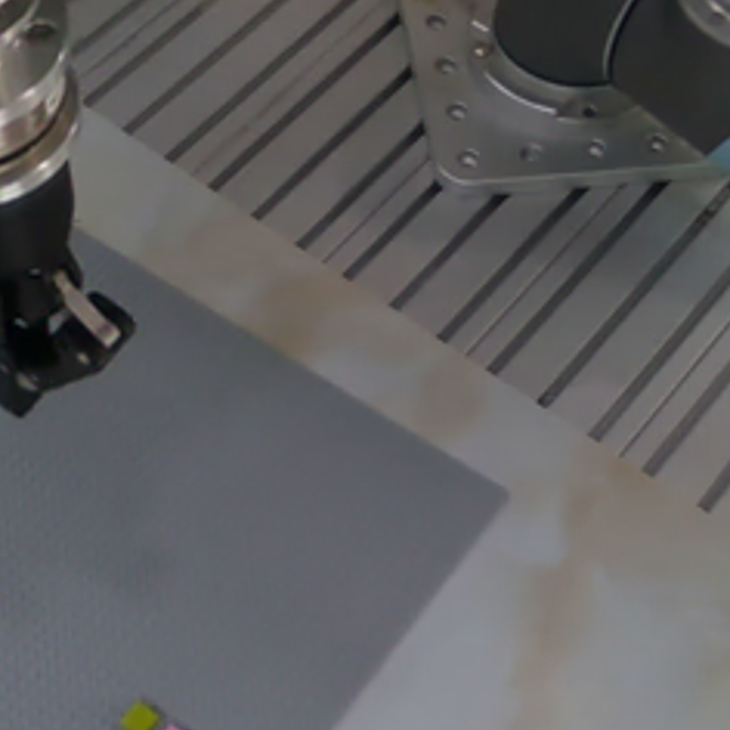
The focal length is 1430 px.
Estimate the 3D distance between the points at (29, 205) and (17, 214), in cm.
0.6
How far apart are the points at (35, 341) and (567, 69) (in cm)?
52.8
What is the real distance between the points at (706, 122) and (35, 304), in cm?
51.5
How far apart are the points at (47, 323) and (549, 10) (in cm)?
49.9
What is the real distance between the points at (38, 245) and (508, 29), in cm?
57.1
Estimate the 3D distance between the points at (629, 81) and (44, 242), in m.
0.534
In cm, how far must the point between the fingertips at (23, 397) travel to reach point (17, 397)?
2.0
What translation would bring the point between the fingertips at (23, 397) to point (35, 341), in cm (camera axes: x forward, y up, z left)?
-4.7, 2.0, -1.4
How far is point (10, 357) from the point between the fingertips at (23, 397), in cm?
5.6
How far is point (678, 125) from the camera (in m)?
0.918
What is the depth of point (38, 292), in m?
0.554
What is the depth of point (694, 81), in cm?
87.7
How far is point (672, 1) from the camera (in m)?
0.871
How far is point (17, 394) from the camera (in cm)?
64.2
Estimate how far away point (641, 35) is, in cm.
89.9
